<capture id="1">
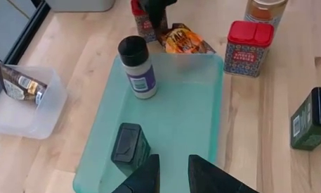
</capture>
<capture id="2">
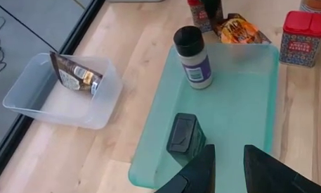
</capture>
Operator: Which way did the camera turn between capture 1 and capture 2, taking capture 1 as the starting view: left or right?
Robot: left
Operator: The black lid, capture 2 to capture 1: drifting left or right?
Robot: left
